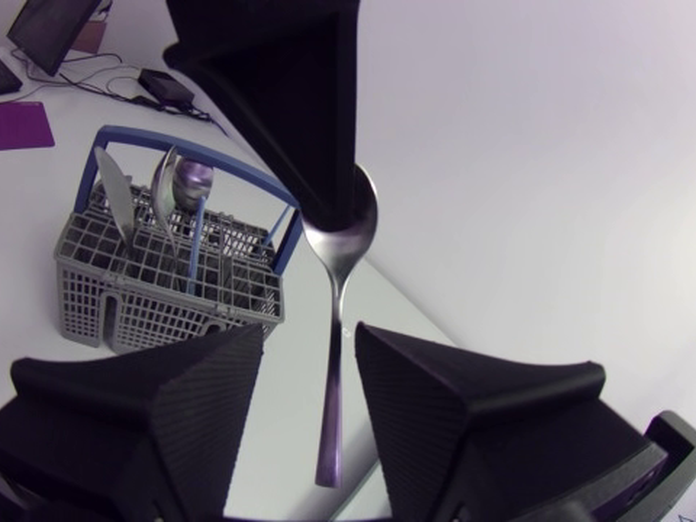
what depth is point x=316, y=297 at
Its depth is about 0.569 m.
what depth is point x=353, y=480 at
Its depth is about 0.329 m.
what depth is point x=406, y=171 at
Its depth is about 0.728 m.
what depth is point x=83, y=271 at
Its depth is about 0.199 m.
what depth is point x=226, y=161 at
Its depth is about 0.253 m.
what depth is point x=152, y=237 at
Its depth is about 0.271 m.
